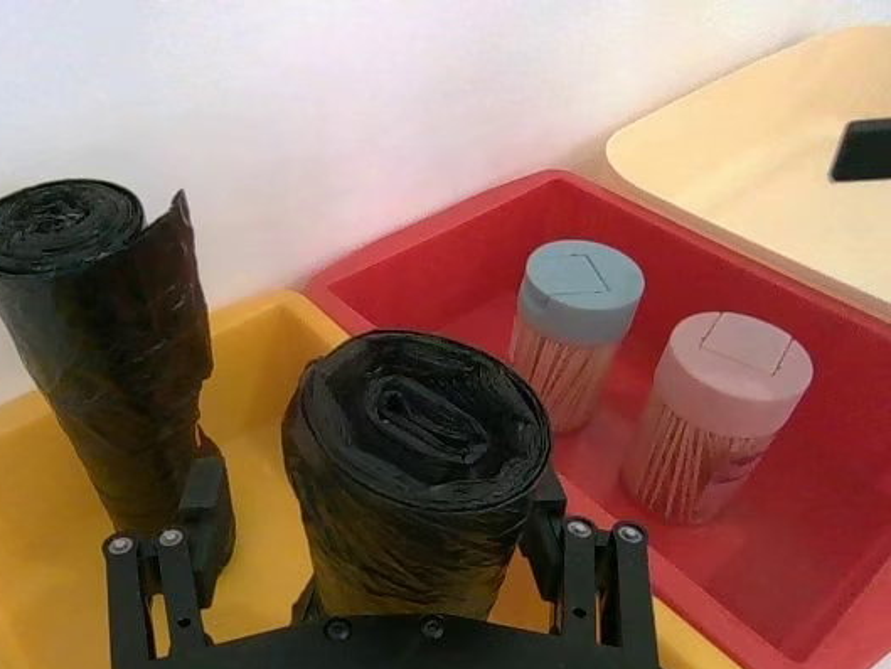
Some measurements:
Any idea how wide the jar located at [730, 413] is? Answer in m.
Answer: Close to 0.048 m.
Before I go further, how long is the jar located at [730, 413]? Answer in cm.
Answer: That's around 8.7 cm.
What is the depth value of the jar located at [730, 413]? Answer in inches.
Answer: 9.3 in from the camera.
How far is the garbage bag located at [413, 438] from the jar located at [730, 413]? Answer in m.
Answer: Roughly 0.162 m.
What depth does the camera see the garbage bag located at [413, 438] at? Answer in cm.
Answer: Roughly 13.1 cm from the viewpoint.
